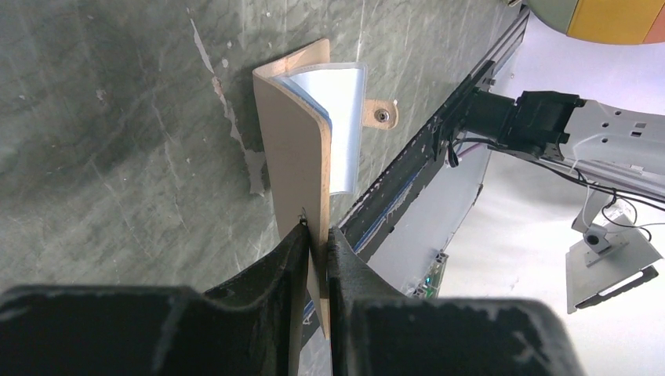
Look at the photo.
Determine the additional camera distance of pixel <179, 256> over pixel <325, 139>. about 8.3 cm
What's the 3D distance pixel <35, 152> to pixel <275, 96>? about 8.9 cm
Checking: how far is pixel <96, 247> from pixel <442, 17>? about 35.8 cm
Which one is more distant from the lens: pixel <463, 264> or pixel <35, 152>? pixel <463, 264>
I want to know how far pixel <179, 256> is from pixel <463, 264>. about 136.3 cm
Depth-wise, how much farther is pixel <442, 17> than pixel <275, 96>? about 20.4 cm
